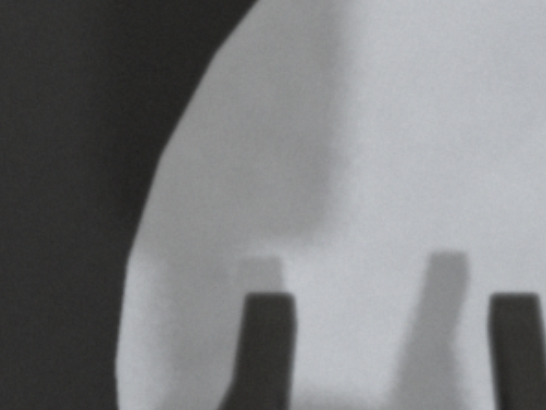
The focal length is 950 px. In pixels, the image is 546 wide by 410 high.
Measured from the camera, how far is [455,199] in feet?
0.501

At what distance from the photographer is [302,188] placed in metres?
0.148

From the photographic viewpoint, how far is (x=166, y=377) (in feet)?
0.505

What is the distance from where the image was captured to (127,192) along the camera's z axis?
0.561 ft

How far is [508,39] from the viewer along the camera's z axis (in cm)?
13.9

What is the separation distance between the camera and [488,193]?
15.2cm
